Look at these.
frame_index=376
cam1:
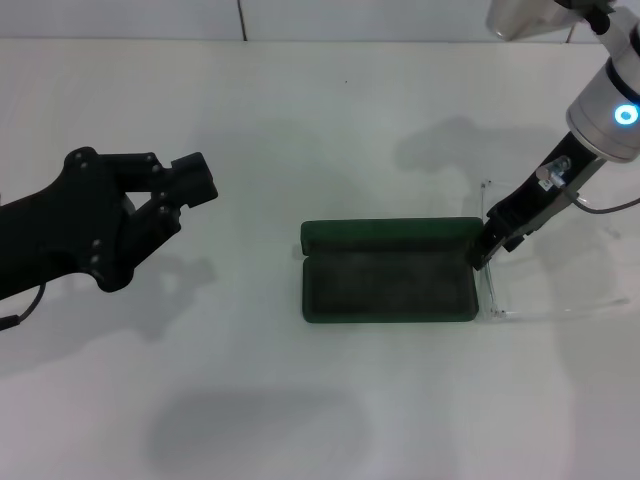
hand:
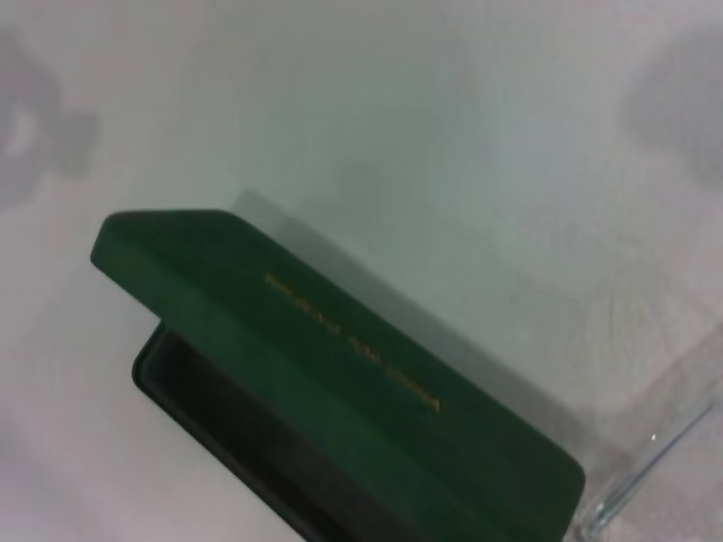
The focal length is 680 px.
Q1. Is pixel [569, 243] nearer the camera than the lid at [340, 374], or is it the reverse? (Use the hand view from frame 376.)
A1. the lid at [340, 374]

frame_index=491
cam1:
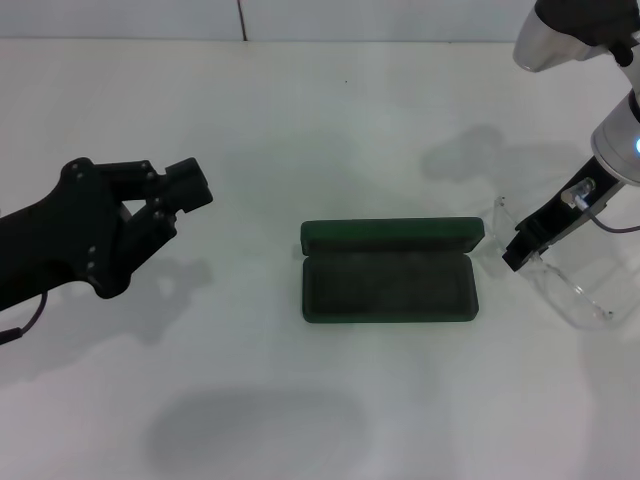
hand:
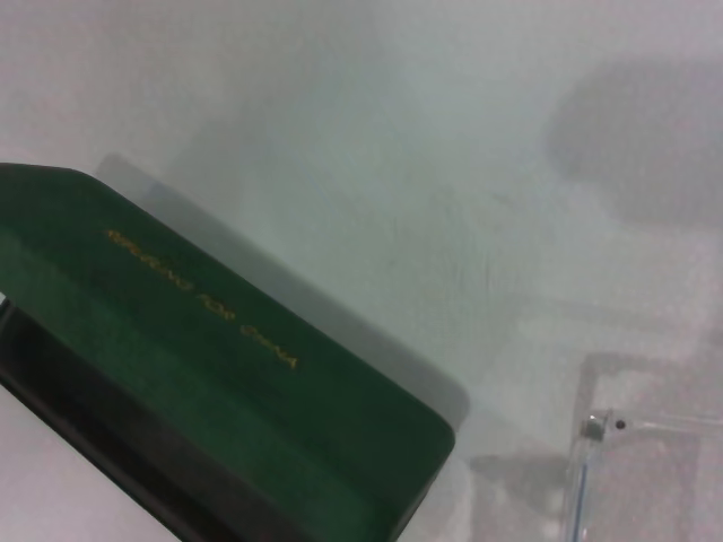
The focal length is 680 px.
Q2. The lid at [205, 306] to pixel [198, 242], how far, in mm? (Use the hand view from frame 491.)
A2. roughly 68 mm

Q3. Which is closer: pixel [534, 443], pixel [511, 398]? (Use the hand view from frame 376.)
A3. pixel [534, 443]

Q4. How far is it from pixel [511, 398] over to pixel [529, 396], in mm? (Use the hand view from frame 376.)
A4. roughly 6 mm

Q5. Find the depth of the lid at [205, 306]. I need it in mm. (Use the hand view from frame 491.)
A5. roughly 188 mm

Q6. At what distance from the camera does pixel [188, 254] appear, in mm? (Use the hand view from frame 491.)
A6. roughly 213 mm

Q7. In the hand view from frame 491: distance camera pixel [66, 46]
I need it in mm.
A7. roughly 276 mm

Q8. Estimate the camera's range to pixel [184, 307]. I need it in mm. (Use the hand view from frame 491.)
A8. roughly 182 mm

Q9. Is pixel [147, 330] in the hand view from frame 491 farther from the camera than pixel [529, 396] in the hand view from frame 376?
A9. no

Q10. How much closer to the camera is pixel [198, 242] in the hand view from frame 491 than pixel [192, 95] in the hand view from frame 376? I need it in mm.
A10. 49 mm

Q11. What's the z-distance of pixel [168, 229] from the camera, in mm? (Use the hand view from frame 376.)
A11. roughly 218 mm

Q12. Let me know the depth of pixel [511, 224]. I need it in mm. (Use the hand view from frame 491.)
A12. roughly 228 mm

